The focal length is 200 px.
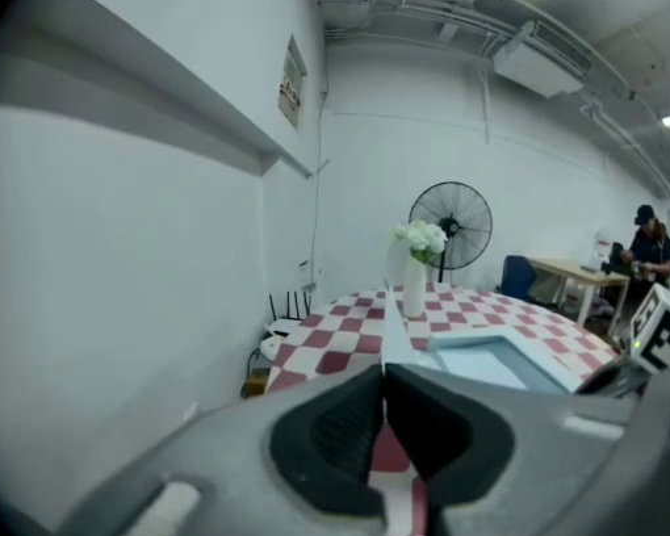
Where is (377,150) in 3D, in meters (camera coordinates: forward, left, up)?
(1.665, -0.363, 1.107)

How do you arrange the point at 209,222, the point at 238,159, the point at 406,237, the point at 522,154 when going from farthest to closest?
the point at 522,154 → the point at 238,159 → the point at 209,222 → the point at 406,237

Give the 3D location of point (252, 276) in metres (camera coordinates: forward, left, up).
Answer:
(1.158, 0.483, -0.049)

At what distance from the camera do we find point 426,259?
1.830ft

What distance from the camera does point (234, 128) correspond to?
758mm

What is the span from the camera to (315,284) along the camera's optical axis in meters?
1.935

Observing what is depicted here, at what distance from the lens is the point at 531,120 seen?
1.258 m

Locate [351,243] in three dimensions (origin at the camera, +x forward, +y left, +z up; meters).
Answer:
(1.899, -0.155, 0.235)

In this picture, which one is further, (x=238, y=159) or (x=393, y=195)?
(x=393, y=195)

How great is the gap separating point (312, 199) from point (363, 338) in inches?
61.84

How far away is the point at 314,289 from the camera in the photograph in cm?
191.2

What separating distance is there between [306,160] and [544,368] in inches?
69.50

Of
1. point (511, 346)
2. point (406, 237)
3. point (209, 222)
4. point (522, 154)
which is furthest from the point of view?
point (522, 154)

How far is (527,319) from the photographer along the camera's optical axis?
0.491 metres

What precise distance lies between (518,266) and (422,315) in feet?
5.261

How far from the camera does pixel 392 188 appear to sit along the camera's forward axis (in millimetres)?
1729

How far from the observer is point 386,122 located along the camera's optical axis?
158.6 cm

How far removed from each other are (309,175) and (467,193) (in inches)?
54.76

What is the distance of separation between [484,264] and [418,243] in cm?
186.8

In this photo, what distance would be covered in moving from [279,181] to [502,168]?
216.6 centimetres

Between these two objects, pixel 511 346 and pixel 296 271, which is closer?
pixel 511 346

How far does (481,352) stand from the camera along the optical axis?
0.364 m

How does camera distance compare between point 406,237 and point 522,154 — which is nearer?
point 406,237
